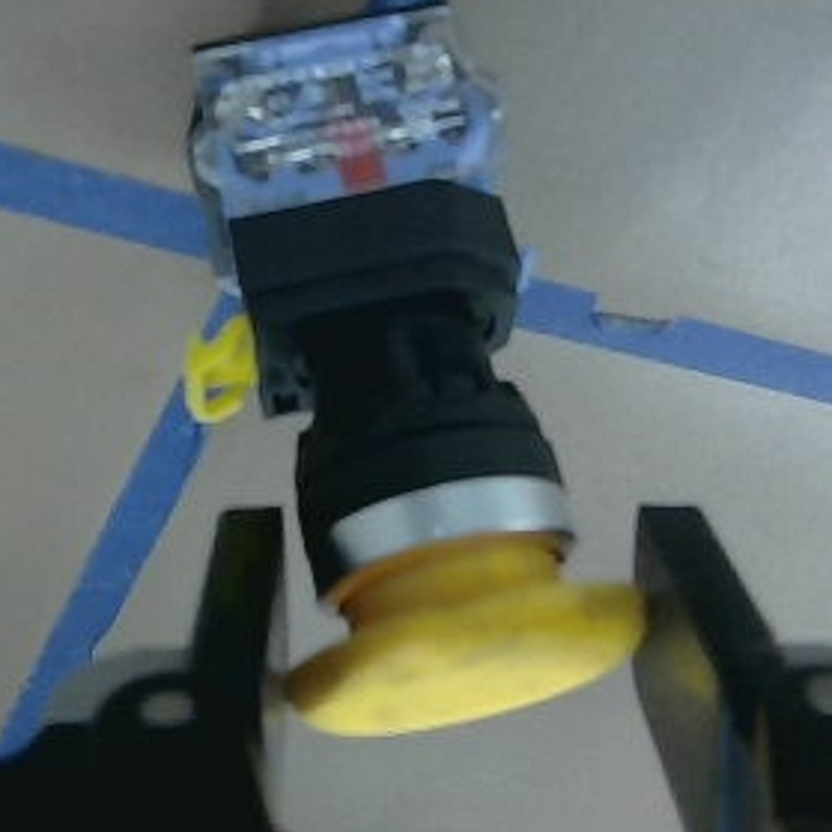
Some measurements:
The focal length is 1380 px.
Width of the round yellow cap at (469, 624) please.
0.018 meters
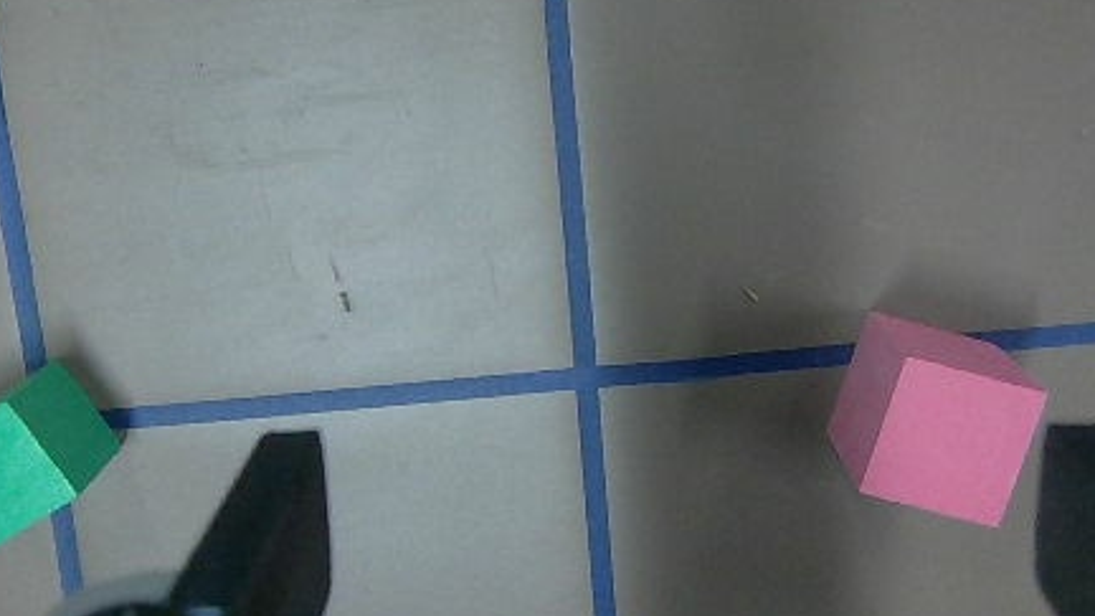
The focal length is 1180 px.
Width of the pink cube at (934, 424) please.
1. 0.079 meters 2. 0.043 meters 3. 0.145 meters
1
